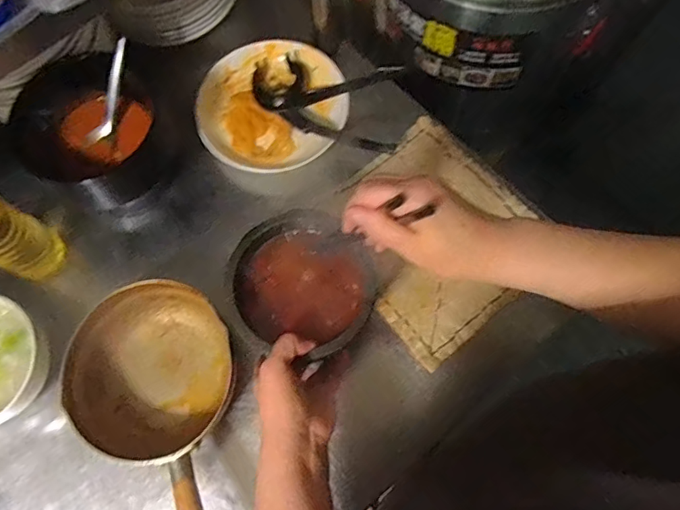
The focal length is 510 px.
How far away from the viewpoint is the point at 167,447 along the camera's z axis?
0.546 meters

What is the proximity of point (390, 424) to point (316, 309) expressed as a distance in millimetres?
173

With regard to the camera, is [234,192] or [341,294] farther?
[234,192]

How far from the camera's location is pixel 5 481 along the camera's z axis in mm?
547

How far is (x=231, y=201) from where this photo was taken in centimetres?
67.7

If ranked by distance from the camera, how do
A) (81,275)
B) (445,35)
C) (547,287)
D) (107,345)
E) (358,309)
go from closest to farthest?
(547,287) < (358,309) < (107,345) < (81,275) < (445,35)

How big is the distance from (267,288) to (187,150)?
262mm

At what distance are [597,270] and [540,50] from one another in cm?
56.0

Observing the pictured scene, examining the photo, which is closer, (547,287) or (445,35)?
(547,287)

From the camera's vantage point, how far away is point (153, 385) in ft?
1.934

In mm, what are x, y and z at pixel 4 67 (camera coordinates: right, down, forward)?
(-410, -229, 604)

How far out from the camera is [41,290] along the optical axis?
0.624 m

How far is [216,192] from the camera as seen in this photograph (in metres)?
0.680

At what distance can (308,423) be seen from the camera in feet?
1.423

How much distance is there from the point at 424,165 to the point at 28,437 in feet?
1.870

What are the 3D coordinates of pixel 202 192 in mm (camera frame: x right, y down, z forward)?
(-184, -84, 678)

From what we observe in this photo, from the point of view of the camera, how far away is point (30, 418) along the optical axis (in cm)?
56.4

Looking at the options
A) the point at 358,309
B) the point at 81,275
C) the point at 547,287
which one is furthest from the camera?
the point at 81,275

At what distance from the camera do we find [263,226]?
53.0 cm

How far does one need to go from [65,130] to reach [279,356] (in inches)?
14.95

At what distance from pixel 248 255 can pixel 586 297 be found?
1.016 feet

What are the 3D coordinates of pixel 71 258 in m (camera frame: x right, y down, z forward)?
(-0.346, 0.005, 0.642)

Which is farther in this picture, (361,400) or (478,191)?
(478,191)
